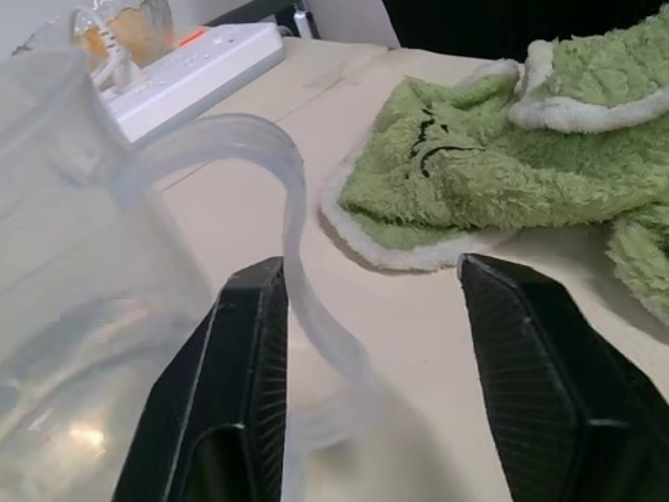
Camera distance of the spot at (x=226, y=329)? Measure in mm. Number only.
71
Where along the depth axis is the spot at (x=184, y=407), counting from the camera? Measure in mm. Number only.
62
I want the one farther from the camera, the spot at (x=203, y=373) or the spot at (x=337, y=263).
spot at (x=337, y=263)
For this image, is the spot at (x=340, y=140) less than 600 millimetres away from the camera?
Yes
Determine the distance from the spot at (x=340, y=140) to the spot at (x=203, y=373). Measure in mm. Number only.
233
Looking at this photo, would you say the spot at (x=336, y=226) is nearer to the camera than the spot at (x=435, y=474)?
No
